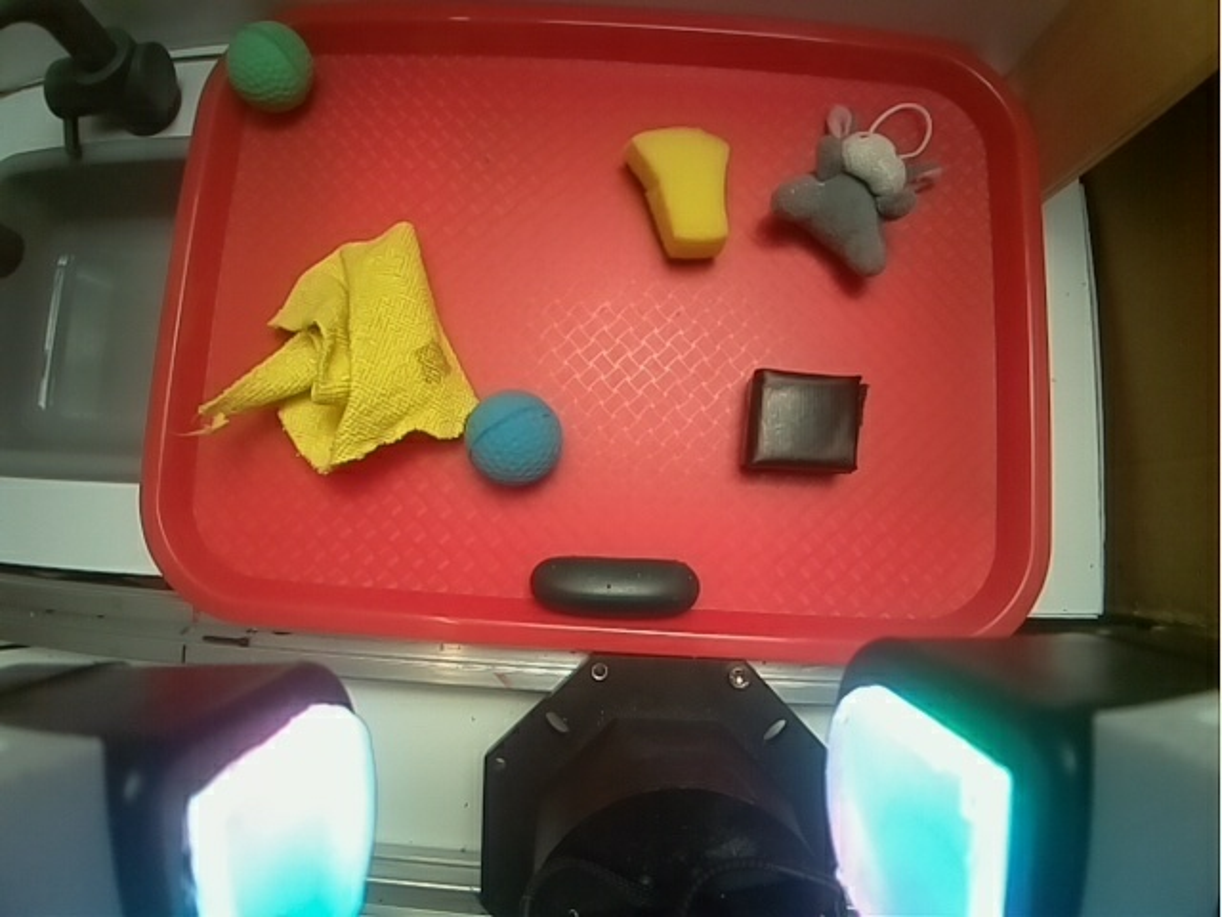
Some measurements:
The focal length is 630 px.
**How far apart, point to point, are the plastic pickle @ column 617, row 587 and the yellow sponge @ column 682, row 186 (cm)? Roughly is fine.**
18 cm

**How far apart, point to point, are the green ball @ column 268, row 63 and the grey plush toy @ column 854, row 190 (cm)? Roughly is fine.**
28 cm

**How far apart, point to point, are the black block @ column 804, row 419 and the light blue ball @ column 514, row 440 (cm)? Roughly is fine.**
12 cm

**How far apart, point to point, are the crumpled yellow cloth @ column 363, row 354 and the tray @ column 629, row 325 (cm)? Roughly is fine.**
12 cm

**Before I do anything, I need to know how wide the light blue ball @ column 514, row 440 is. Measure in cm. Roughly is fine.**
4 cm

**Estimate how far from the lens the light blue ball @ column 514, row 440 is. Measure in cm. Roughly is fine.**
25 cm

